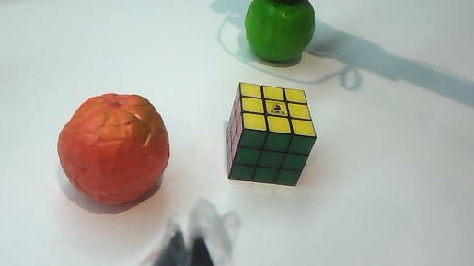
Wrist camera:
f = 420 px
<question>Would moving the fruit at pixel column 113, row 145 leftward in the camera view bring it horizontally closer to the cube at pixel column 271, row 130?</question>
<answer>no</answer>
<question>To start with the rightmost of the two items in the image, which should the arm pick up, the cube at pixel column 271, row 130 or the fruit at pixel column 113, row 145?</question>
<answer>the cube</answer>
